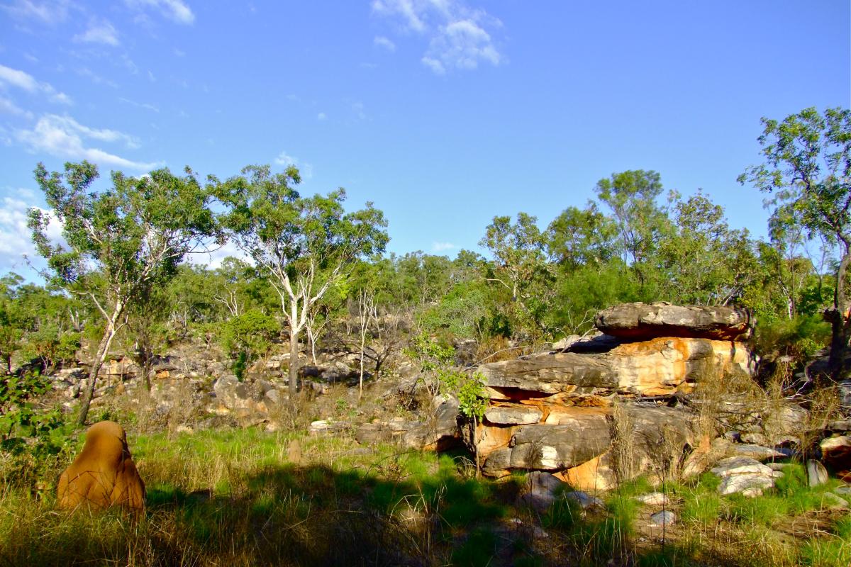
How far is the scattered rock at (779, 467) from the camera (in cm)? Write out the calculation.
Edge pixels: (765, 463), (789, 465)
True size ~ 32.7 cm
Size in the image = sqrt((789 - 765)**2 + (465 - 463)**2) = 24 px
Focal length ~ 460 px
Distance from the camera = focal length * true size / size in the image = 460 * 32.7 / 24 = 626.8 cm
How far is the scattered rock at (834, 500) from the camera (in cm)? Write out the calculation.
Edge pixels: (823, 493), (848, 508)
True size ~ 32.6 cm
Size in the image = sqrt((848 - 823)**2 + (508 - 493)**2) = 29 px
Distance from the camera = focal length * true size / size in the image = 460 * 32.6 / 29 = 517.1 cm
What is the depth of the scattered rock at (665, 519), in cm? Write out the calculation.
Edge pixels: (651, 520), (676, 516)
True size ~ 28.8 cm
Size in the image = sqrt((676 - 651)**2 + (520 - 516)**2) = 25 px
Distance from the camera = focal length * true size / size in the image = 460 * 28.8 / 25 = 529.9 cm
